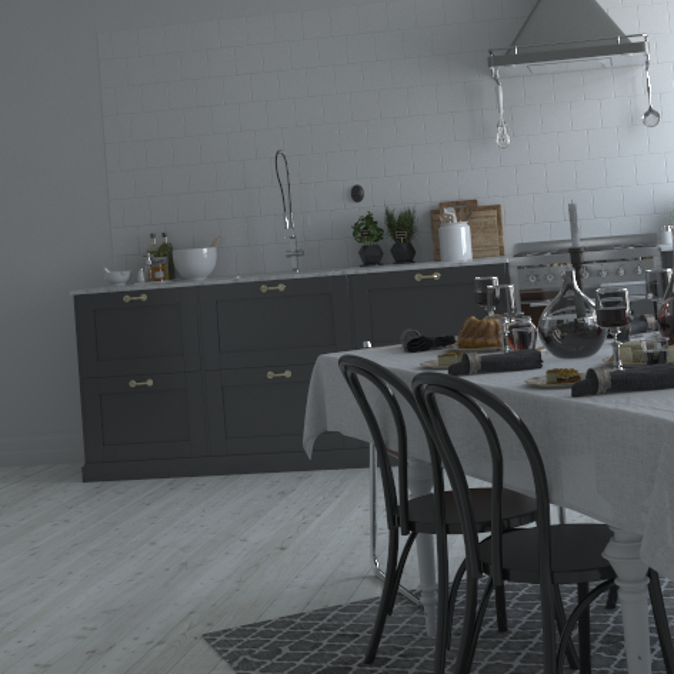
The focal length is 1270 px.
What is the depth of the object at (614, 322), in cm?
303.8
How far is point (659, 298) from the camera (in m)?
3.738
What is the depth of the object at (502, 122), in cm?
706.1
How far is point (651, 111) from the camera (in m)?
6.953
